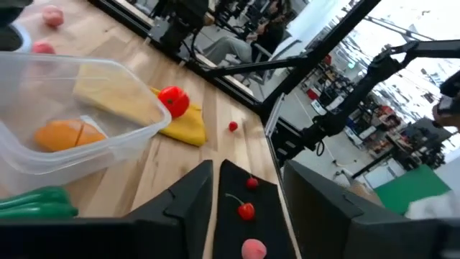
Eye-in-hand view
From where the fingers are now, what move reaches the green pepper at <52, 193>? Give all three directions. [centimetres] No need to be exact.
left: 16, down: 6 and forward: 7

